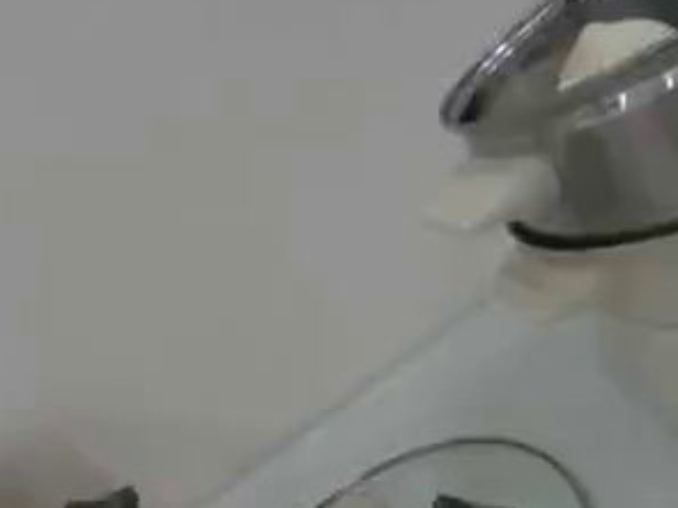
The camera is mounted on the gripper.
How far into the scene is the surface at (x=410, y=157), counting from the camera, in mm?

691 mm

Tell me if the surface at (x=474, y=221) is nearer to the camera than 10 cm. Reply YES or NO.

NO

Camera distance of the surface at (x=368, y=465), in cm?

62.7 cm

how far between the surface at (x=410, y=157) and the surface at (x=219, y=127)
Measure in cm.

17.0 cm

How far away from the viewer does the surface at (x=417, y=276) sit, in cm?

72.2 cm

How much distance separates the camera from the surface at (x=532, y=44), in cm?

50.5 cm

